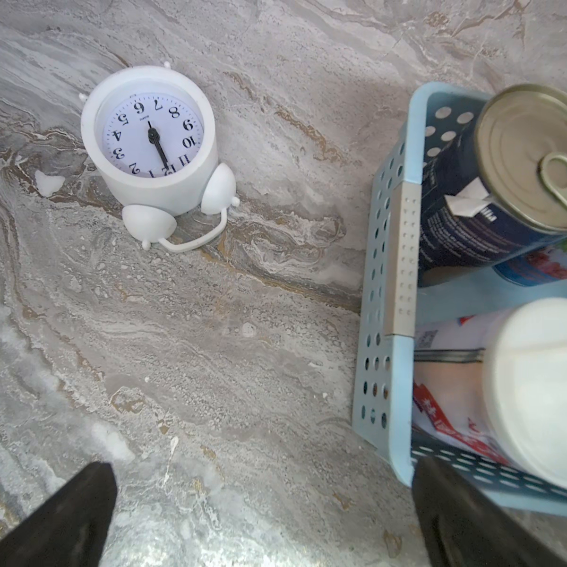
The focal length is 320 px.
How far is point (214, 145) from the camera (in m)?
0.217
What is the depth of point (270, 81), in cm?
27.2
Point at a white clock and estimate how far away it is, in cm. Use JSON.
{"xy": [147, 119], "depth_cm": 22.2}
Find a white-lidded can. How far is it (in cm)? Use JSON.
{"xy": [532, 386], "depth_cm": 11.6}
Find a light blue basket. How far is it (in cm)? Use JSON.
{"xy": [396, 305], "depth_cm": 15.7}
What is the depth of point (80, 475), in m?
0.078
